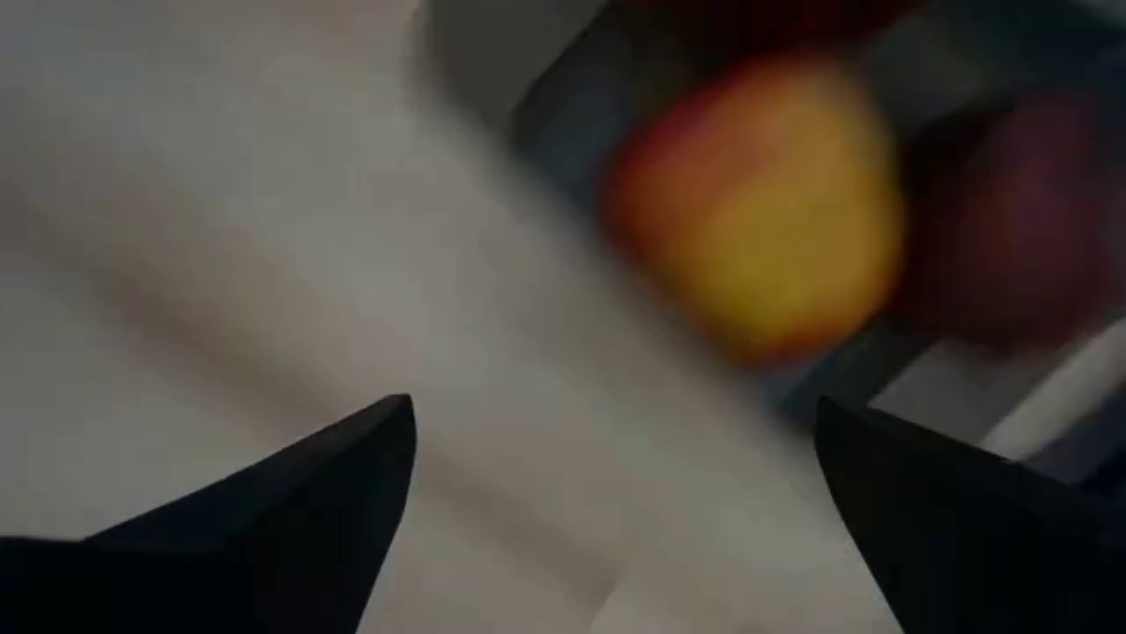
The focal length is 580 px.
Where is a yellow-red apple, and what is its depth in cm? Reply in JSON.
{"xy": [764, 201], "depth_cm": 14.9}
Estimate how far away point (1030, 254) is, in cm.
15.6
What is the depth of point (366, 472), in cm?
8.5
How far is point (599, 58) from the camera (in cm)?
22.2
